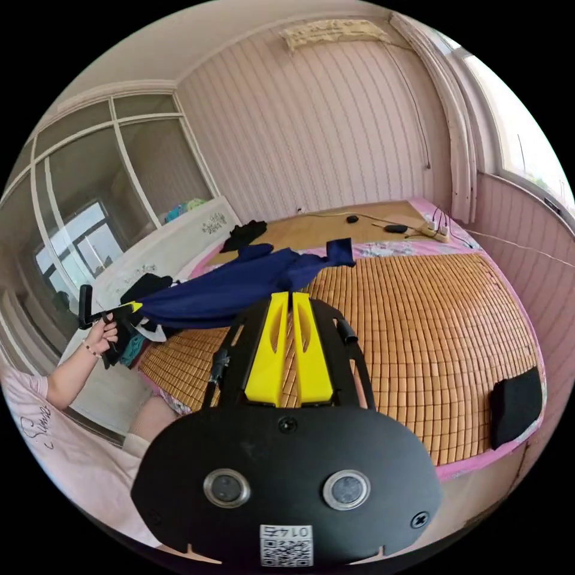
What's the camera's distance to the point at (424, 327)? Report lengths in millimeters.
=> 414 millimeters.
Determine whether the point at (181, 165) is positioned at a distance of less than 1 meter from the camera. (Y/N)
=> N.
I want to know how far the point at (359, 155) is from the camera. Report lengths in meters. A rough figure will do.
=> 1.19 meters.
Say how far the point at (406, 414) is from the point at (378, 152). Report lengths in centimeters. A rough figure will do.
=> 189 centimeters.
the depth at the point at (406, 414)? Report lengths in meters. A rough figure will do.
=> 0.27 meters.
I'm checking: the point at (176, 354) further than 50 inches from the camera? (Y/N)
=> N.
